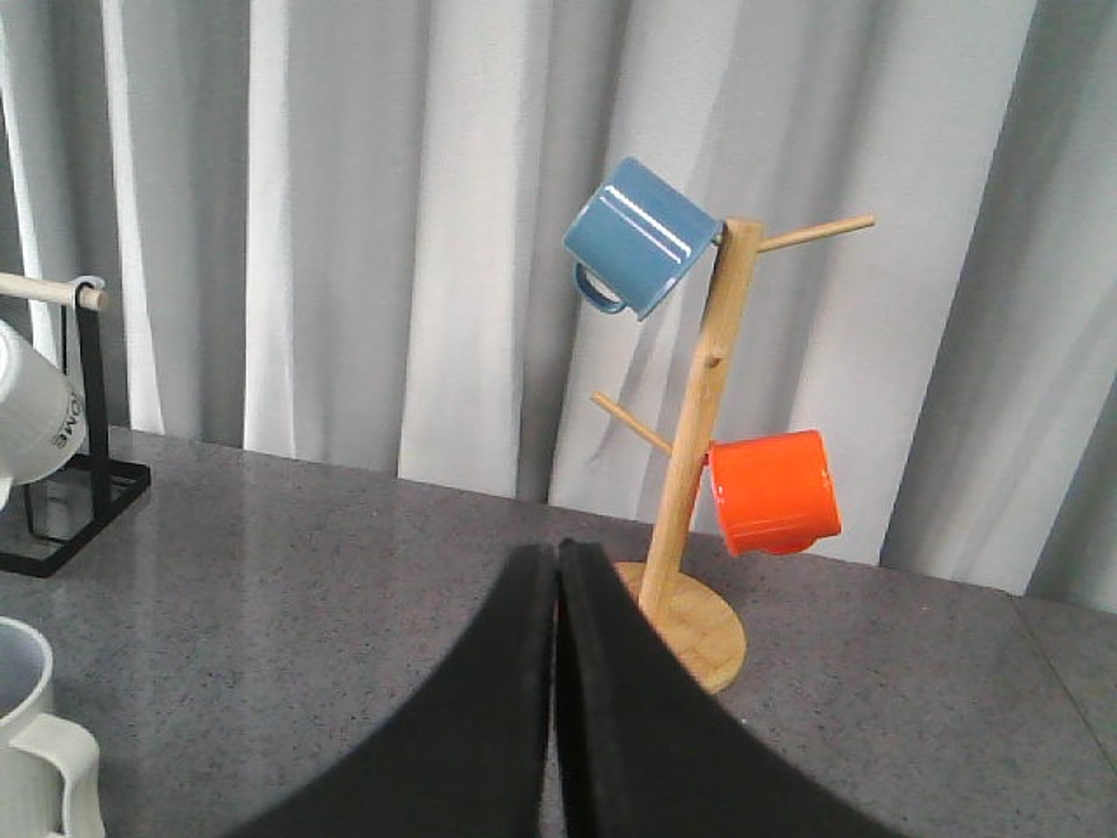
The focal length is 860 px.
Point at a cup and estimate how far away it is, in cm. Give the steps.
Location: (637, 234)
Edge pixels: (583, 207), (678, 279)
Size in pixels = √((678 - 583)² + (279 - 207)²) = 119 px
Actual size ≈ 6.6 cm
Depth = focal length × actual size / size in pixels = 860 × 6.6 / 119 = 47.7 cm
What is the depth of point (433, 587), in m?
0.611
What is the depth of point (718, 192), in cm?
61.5
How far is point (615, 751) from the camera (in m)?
0.067
